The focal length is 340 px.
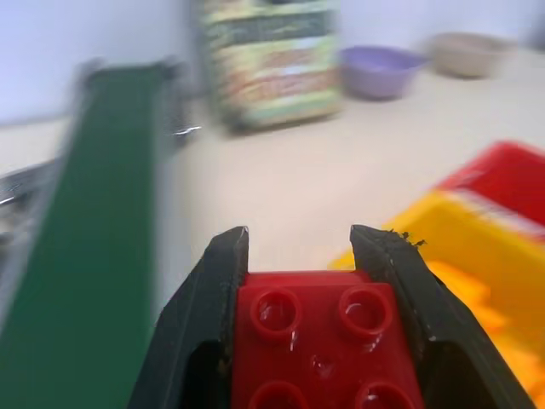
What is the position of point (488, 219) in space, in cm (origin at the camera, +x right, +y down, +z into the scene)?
(13.8, 0.9, 21.3)

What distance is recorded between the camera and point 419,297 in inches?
2.60

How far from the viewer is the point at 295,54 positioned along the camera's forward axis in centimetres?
46.3

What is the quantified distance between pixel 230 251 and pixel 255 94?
16.06 inches

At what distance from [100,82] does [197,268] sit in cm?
44.7

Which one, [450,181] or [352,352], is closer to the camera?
[352,352]

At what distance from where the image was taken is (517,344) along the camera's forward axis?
0.723 ft

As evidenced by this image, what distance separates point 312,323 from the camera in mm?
67

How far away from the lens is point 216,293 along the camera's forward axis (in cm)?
6.8

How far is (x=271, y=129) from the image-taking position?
480 millimetres

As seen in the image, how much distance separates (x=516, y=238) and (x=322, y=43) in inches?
14.71

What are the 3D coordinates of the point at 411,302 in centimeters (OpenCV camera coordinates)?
(2.7, 1.9, 6.5)

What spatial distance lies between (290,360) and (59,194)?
0.268 m

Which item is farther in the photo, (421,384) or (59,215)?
(59,215)

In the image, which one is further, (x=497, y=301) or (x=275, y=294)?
(x=497, y=301)

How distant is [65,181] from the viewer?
27.7cm

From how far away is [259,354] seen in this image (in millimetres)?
64
